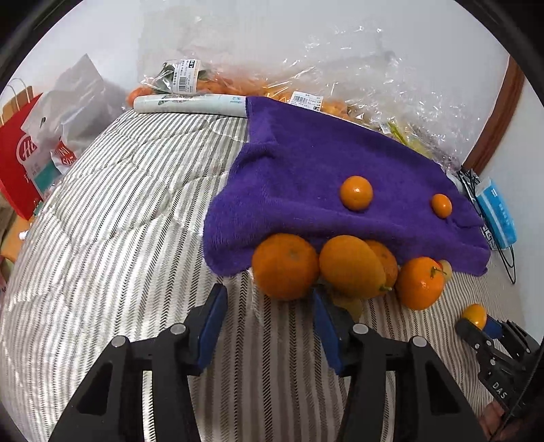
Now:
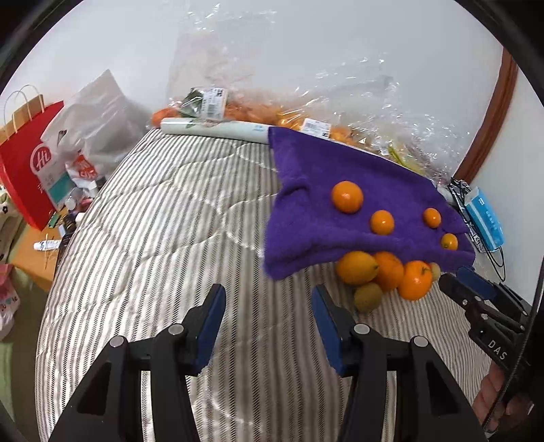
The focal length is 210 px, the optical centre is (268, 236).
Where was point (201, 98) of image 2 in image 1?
[172, 71]
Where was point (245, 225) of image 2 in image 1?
[197, 205]
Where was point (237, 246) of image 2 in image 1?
[182, 230]
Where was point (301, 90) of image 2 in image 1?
[289, 62]
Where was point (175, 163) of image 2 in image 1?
[139, 140]
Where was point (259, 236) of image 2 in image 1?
hidden
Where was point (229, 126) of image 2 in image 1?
[204, 100]
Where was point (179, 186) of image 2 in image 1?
[136, 164]
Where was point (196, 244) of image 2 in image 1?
[135, 228]
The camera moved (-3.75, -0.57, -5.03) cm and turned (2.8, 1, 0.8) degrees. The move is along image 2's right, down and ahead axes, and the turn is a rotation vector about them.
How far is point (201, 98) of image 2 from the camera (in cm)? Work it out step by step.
In image 1: (172, 71)
Lens distortion: too large to triangulate
Depth ≈ 25.9 cm
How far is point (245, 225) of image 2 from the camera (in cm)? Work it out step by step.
In image 1: (197, 205)
Lens distortion: small
Corrected for the turn = (197, 205) rotated by (-2.8, -1, -0.8) degrees = (193, 216)
Disparity in x = 193 − 245 = -52 px
Pixels from centre = 193 − 268 = -75 px
Depth = (focal length × move right − pixels from centre × move ahead) / disparity = (210 × (-3.75) − (-75) × (-5.03)) / (-52) = (-787.5 − 377.25) / (-52) = -1164.75 / (-52) = 22.4 cm
